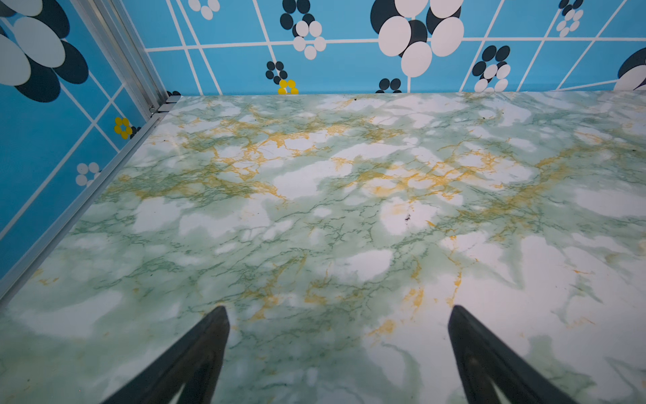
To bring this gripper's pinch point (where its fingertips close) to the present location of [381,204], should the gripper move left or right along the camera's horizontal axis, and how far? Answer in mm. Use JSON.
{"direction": "right", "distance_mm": 47}

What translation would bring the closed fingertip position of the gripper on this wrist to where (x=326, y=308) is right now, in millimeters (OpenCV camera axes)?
(-7, 35, 76)

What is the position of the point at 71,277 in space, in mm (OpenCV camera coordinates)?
(-214, 68, 182)

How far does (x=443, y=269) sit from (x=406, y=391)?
0.088 metres

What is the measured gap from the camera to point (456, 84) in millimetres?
442

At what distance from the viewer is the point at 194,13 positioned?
0.346m

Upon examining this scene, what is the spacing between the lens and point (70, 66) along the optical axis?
29.2 cm

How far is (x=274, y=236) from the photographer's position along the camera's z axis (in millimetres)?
209

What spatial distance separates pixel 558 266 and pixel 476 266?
70mm

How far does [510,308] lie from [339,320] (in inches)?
5.11

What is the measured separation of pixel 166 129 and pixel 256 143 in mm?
136

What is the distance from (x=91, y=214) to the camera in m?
0.223

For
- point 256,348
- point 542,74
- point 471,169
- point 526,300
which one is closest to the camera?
point 256,348

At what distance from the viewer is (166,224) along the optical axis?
216mm

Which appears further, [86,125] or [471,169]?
[86,125]

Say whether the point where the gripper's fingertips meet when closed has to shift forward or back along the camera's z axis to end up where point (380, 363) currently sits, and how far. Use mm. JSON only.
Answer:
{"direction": "forward", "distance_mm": 55}

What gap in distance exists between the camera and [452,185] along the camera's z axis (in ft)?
0.838

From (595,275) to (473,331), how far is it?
20.2 cm

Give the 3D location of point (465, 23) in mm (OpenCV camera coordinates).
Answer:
(215, -256, 379)

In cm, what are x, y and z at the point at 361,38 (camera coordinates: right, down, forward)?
(4.2, -23.5, 38.4)

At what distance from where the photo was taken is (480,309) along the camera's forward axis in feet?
0.561

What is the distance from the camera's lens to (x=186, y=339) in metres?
0.072

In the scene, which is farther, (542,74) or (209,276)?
(542,74)

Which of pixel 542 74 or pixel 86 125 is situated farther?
pixel 542 74

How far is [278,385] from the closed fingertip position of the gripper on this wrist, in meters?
0.087

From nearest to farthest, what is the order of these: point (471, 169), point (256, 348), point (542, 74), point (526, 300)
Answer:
point (256, 348) → point (526, 300) → point (471, 169) → point (542, 74)

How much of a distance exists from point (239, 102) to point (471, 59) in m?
0.418
